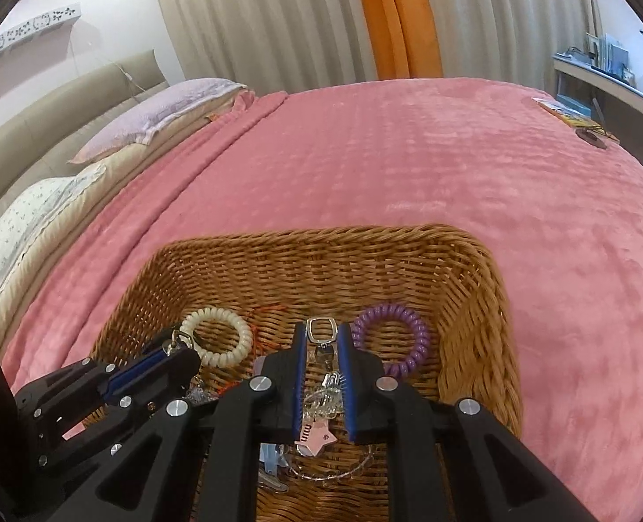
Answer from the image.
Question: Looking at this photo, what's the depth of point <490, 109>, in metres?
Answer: Somewhere near 0.491 m.

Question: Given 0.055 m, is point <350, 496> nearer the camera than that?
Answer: No

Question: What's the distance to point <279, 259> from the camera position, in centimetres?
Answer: 20.1 cm from the camera.

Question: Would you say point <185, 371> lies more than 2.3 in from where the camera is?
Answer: Yes

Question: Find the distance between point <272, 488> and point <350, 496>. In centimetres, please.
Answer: It's about 4.3 cm.

